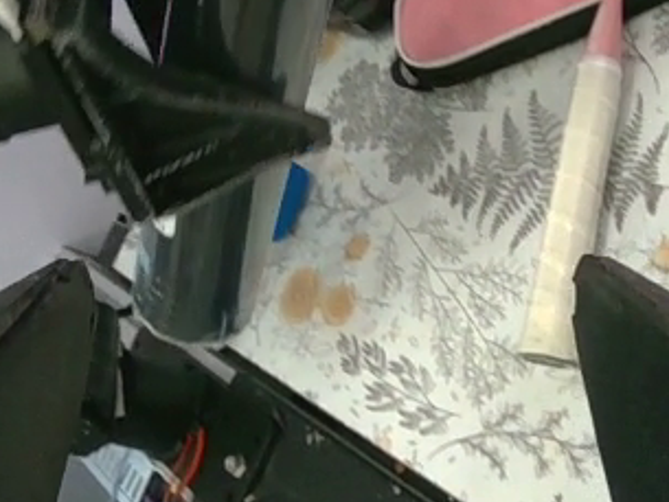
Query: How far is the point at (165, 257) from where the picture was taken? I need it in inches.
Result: The camera is 18.0 inches from the point at (165, 257).
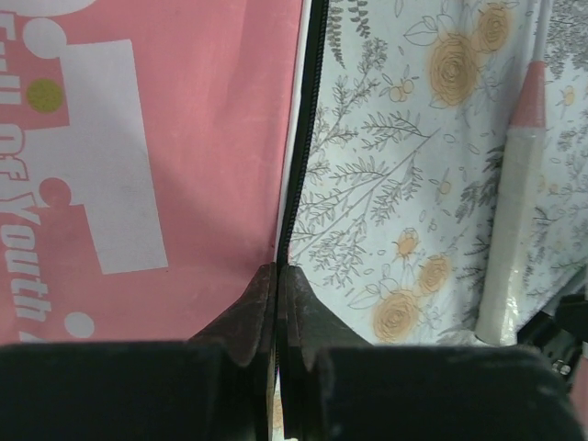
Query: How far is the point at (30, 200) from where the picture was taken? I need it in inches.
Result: The camera is 6.6 inches from the point at (30, 200).
